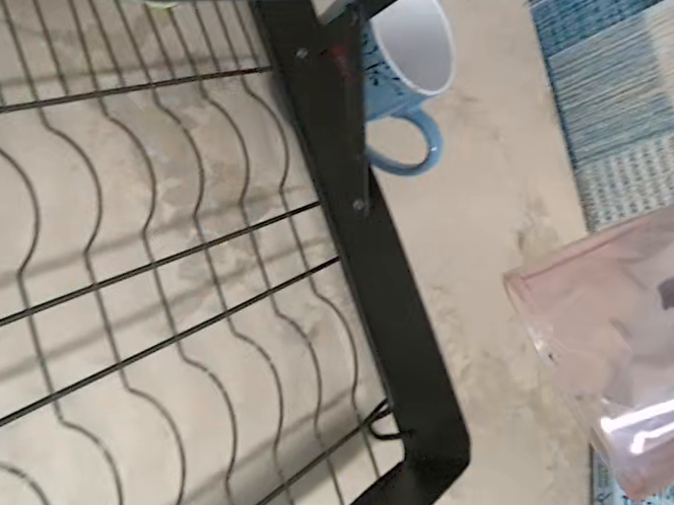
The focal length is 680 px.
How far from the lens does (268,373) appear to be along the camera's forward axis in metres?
0.40

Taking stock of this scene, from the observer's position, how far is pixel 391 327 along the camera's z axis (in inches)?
17.81

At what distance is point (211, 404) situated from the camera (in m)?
0.37

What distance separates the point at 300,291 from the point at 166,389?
113 mm

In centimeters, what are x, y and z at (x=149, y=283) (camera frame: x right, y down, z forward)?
(-10.3, 1.5, 35.5)

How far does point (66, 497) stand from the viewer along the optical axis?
305 millimetres

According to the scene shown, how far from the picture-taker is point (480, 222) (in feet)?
2.04

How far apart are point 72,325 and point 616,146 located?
0.67 metres

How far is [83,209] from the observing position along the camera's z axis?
0.34 meters

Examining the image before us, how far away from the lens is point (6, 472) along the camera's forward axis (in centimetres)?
28.9

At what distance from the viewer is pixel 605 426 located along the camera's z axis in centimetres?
24.7

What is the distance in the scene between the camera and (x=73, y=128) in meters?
0.34

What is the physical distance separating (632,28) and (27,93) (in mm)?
688

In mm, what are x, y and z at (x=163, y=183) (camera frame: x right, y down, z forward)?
(-101, -38, 374)

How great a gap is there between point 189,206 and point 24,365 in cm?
12.4

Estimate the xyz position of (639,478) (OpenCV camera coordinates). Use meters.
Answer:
(0.097, 0.069, 0.249)

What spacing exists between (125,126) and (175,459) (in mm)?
169

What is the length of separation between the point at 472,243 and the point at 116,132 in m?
0.34
